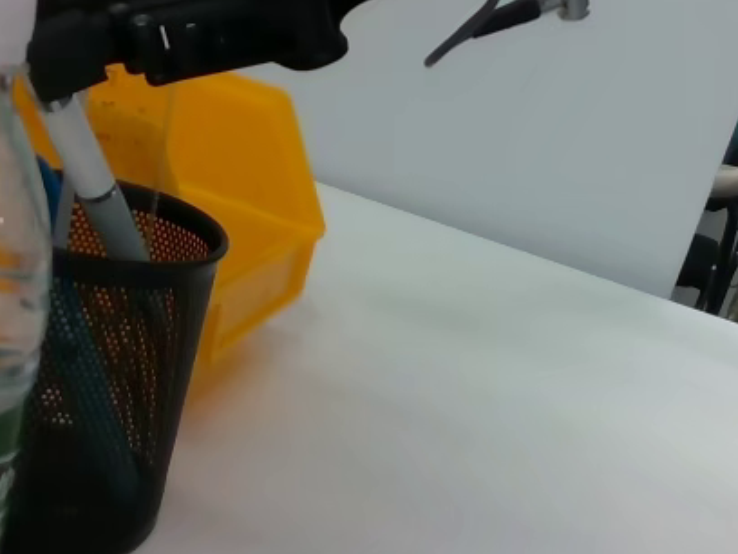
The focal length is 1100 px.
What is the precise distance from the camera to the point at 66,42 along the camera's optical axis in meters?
0.32

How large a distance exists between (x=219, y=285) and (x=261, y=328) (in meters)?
0.13

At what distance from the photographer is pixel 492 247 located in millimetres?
823

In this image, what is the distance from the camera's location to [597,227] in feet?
2.75

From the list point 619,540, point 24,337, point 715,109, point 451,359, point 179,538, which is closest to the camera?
point 24,337

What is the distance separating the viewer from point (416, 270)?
2.371 ft

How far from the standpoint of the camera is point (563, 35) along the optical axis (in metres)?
0.81

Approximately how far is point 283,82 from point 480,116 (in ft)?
0.53

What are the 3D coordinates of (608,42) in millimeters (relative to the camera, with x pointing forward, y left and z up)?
(802, -175, 171)

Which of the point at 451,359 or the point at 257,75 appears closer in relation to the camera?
the point at 451,359

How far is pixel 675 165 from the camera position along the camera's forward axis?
81.2cm

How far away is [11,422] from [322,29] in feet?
0.49

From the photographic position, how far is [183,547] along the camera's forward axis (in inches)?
14.56

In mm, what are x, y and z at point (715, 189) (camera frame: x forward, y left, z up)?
(1659, -522, 133)

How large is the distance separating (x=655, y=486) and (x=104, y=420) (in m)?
0.28

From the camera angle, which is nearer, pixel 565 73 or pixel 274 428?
pixel 274 428

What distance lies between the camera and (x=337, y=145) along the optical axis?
88.1cm

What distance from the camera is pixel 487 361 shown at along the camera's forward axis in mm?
600

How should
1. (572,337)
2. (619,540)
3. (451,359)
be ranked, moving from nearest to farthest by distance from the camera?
(619,540)
(451,359)
(572,337)

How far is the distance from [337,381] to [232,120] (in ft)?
0.44

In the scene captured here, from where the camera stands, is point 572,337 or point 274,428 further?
point 572,337

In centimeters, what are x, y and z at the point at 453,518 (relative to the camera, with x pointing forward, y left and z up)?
(43.4, -3.3, -9.5)

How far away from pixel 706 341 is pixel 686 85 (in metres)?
0.19
